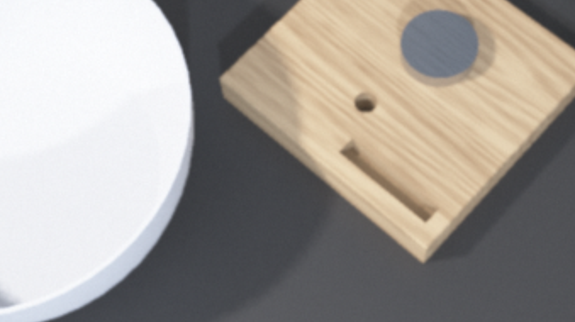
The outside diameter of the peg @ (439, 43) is 1.1 inches.
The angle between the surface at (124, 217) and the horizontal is 0°.
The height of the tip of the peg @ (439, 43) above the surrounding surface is 0.3 inches.
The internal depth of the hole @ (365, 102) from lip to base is 0.5 inches.
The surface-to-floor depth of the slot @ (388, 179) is 0.3 inches.
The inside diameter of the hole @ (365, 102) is 0.3 inches.
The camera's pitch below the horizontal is 67°.
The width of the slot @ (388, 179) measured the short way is 0.3 inches.
